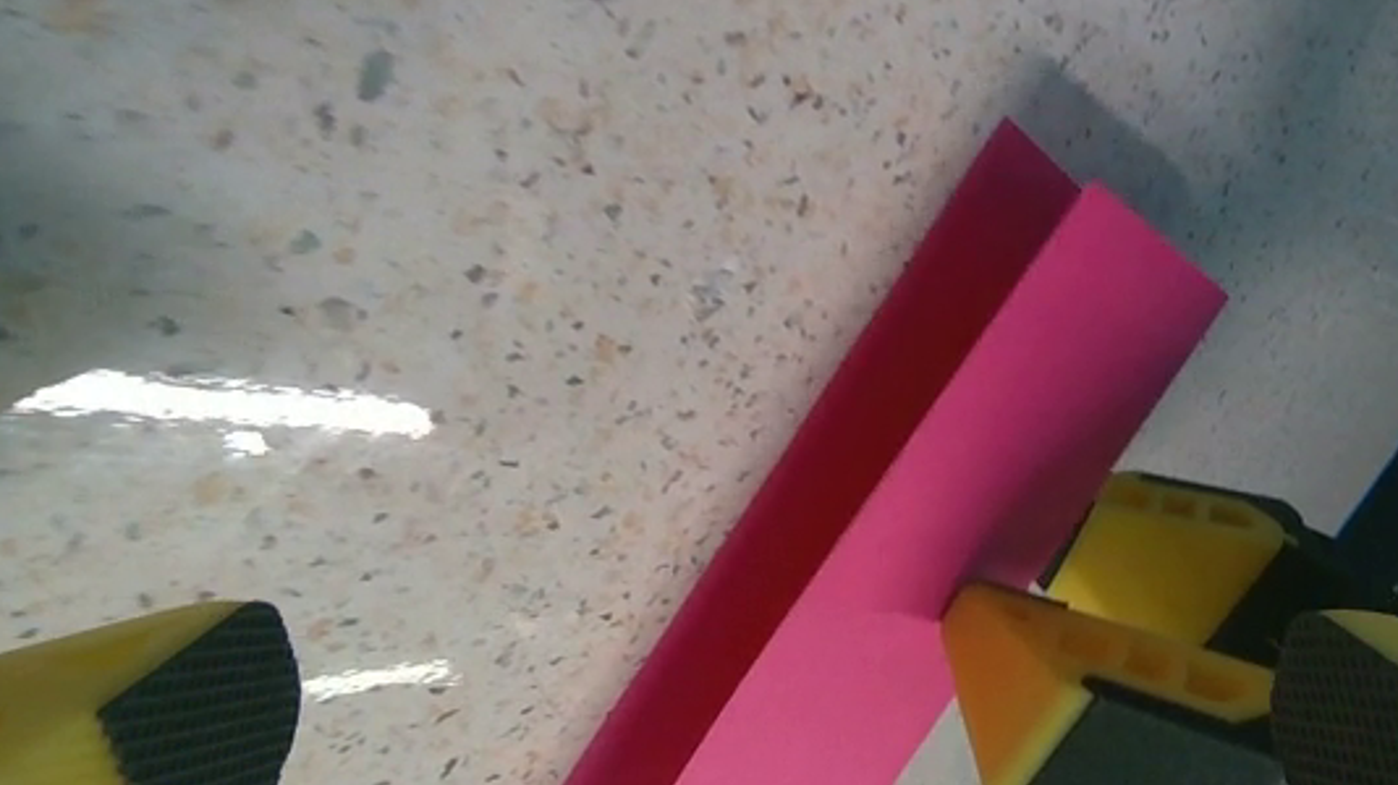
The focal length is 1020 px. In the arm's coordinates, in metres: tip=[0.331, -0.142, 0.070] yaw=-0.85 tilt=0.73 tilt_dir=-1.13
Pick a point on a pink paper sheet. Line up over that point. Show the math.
Pink paper sheet: pixel (980, 412)
Spot straight below the gripper: (476, 329)
Error right in the image ~ 0.082 m
Error up in the image ~ -0.052 m
Image right, in the arm's axes = (cos(yaw), sin(yaw)) = (cos(-0.85), sin(-0.85)) = (0.660, -0.751)
Image up, in the arm's axes = (-sin(yaw), cos(yaw)) = (0.751, 0.660)
Move = error right * image right + error up * image up = 0.082 * (0.660, -0.751) + (-0.052) * (0.751, 0.660) = (0.015, -0.096) m
Target = tip + move = (0.331, -0.142) + (0.015, -0.096) = (0.346, -0.238) m
Length of the move = sqrt(0.015**2 + (-0.096)**2) = 0.097 m
Lined up before the move (within 0.02 m)? 0.097 >= 0.02, so no
